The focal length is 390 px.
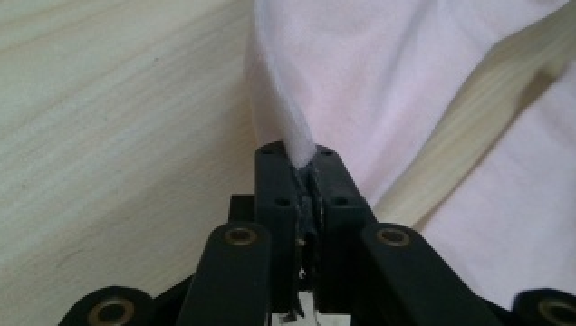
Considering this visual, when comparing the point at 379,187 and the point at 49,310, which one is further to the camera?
the point at 379,187

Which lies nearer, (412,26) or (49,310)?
(49,310)

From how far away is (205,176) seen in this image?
0.435 feet

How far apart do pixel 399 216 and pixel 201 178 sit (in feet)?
0.240

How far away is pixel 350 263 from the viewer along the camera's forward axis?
0.266 feet

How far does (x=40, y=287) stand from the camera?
0.109 m

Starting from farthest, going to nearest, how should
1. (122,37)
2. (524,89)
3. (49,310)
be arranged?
(524,89) > (122,37) > (49,310)

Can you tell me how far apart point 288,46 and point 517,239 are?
0.116 m

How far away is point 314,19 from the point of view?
5.59 inches

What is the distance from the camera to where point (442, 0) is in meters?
0.177

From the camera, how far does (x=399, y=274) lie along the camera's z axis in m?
0.065

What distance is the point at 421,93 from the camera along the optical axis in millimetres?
163

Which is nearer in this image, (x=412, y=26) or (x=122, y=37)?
(x=122, y=37)

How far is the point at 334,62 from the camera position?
0.143 metres

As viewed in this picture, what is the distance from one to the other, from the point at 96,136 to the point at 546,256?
0.175 meters

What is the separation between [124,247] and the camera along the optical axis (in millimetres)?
119

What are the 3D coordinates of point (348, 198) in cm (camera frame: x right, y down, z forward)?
(1.3, 0.7, 8.4)

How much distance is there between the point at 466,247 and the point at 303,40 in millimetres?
97

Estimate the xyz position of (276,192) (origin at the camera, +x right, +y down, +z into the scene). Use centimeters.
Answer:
(-0.3, 0.6, 8.6)

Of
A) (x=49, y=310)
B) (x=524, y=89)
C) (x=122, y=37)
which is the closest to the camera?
(x=49, y=310)

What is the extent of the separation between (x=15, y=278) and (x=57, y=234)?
0.052 feet

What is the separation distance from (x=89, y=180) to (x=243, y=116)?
0.185 ft

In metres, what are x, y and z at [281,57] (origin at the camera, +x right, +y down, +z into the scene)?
(-0.002, -0.036, 0.131)
